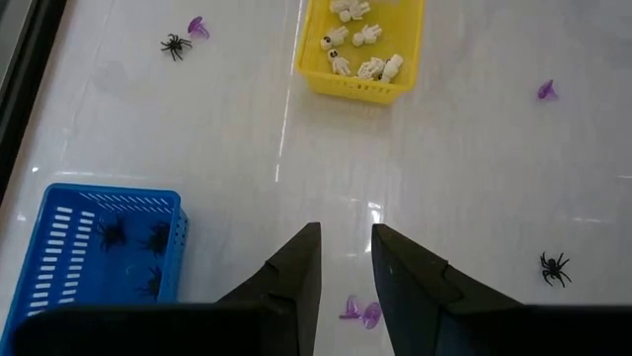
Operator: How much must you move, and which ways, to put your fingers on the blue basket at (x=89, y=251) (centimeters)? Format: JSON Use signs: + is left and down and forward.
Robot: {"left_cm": 22.7, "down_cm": 10.9, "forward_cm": 16.0}
